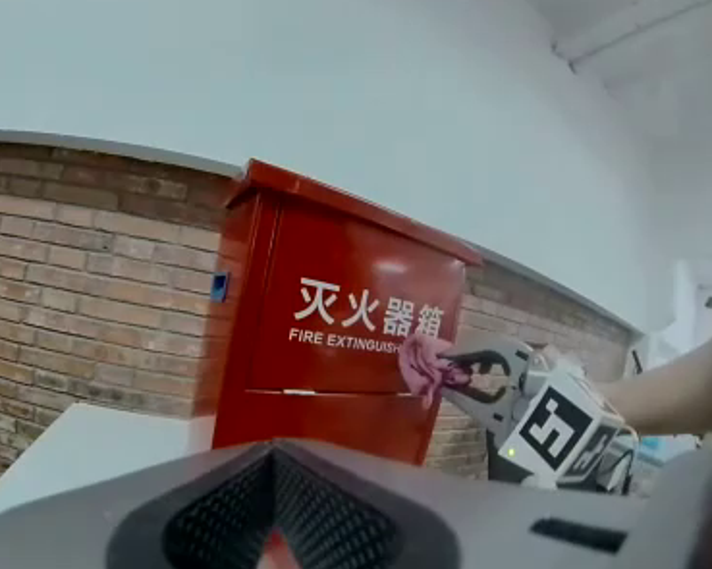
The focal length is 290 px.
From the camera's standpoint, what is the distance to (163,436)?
0.555 metres

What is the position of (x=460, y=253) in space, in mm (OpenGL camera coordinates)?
(147, 43, -419)

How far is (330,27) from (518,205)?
2.932ft

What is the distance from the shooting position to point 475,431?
124.5 cm

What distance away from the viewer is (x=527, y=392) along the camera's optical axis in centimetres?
25.6

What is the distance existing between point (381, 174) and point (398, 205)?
0.098 metres

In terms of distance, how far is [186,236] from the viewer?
2.205 feet

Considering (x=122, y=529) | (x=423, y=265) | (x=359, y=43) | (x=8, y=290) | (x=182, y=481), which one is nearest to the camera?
(x=122, y=529)

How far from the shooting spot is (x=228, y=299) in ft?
0.911

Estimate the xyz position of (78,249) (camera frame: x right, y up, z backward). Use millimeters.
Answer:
(-704, 102, -531)

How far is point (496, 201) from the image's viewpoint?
1043 mm

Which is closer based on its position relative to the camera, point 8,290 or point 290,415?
point 290,415

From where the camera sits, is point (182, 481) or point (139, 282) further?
point (139, 282)

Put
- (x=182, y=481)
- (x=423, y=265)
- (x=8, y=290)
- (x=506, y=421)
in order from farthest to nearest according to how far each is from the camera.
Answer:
(x=8, y=290) → (x=423, y=265) → (x=506, y=421) → (x=182, y=481)

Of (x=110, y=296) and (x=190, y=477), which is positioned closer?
(x=190, y=477)

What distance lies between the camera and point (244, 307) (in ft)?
0.842

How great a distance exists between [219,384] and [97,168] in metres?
0.743

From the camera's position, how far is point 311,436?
0.998 ft

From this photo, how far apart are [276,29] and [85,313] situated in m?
0.951

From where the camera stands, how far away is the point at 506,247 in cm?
106.9

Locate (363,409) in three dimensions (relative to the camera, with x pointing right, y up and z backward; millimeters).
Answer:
(14, -153, -347)

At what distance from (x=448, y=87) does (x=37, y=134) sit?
4.073 ft

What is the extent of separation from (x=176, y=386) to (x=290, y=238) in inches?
25.57
